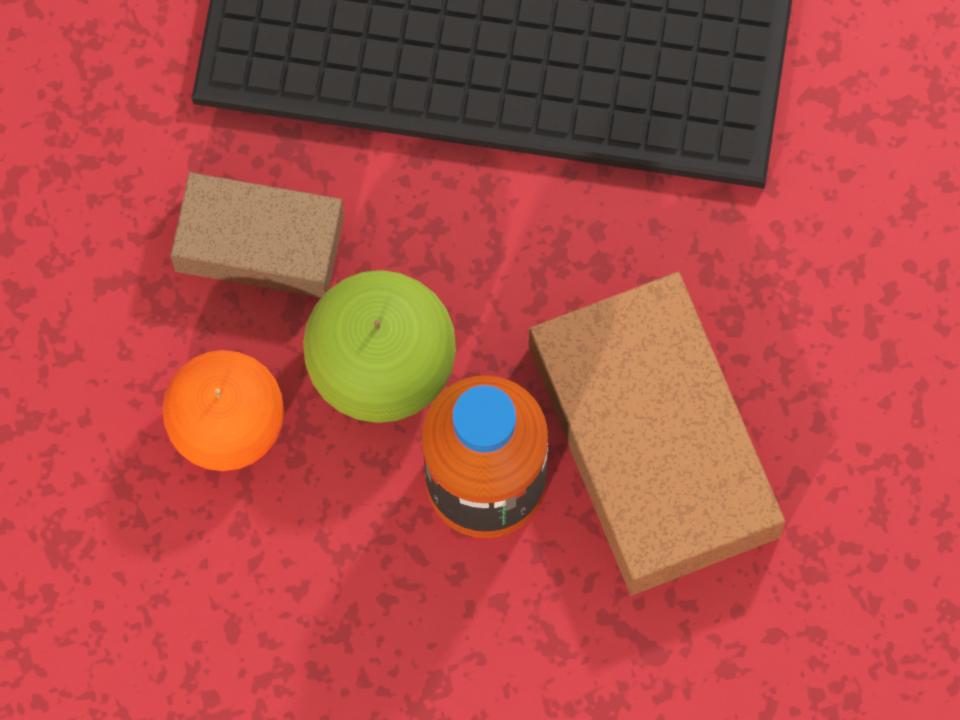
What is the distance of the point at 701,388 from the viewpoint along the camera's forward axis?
1942 mm

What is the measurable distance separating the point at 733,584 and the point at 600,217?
20.5cm

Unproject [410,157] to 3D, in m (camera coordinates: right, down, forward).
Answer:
(-0.036, -0.105, 2.016)

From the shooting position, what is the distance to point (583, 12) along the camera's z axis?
2.019m

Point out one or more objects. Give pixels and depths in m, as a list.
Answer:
- bottle (485,456): 1.859 m

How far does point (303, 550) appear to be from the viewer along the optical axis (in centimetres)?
196.1

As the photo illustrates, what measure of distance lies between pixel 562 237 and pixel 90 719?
34.6 centimetres

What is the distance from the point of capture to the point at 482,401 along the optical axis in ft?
6.063

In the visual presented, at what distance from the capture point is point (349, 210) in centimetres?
200.9

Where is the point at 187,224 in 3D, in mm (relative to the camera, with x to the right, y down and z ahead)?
(-149, -69, 1976)

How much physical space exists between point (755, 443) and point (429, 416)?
0.618ft

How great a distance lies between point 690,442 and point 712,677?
0.119m

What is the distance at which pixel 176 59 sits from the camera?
6.665 ft

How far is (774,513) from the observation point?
1924mm

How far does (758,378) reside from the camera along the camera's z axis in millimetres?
1983
